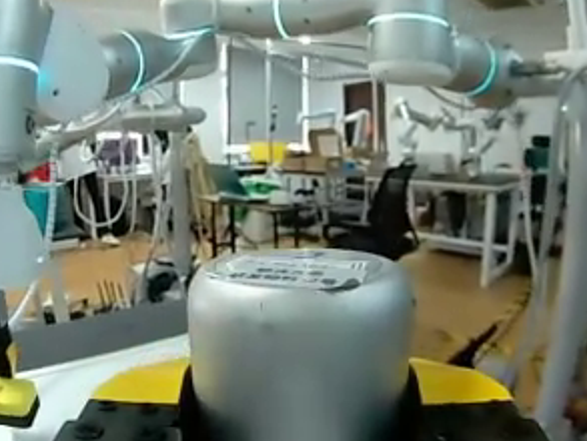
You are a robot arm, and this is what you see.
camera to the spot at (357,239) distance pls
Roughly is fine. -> Roughly 2.4 m from the viewpoint.
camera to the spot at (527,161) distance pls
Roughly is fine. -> Roughly 4.2 m from the viewpoint.
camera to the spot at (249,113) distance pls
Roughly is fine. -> Roughly 5.0 m from the viewpoint.
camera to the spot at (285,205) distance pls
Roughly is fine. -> Roughly 2.2 m from the viewpoint.
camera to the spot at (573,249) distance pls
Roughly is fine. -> Roughly 0.8 m from the viewpoint.
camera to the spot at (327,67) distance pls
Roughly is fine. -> Roughly 5.0 m from the viewpoint.
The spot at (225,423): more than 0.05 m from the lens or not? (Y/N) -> Y.
